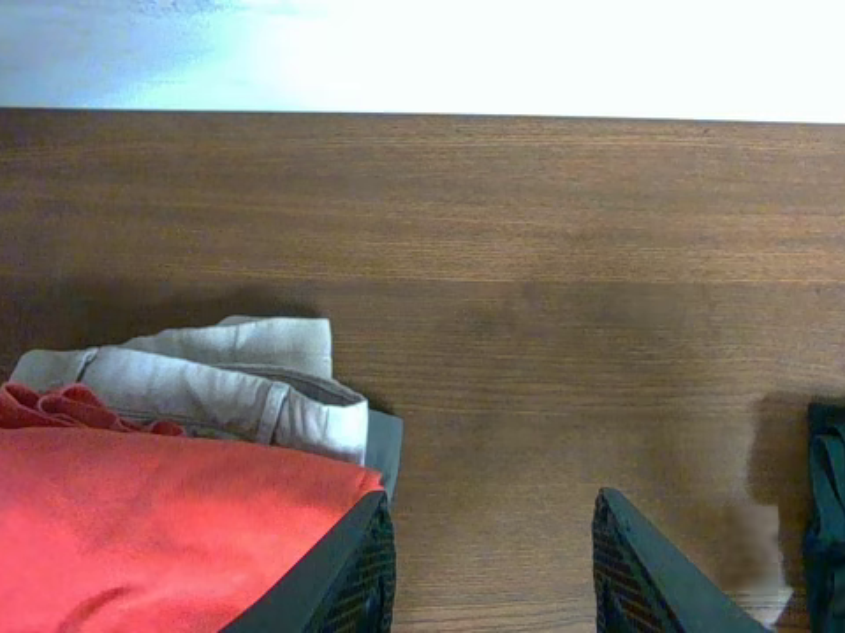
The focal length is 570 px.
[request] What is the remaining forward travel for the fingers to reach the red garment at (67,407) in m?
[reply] 0.190 m from the fingertips.
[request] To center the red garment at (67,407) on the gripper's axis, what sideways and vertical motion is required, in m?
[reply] Move 0.240 m left and 0.112 m down.
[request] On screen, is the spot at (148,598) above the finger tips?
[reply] No.
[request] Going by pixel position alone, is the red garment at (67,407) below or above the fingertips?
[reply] The red garment at (67,407) appears above the fingertips in the shot.
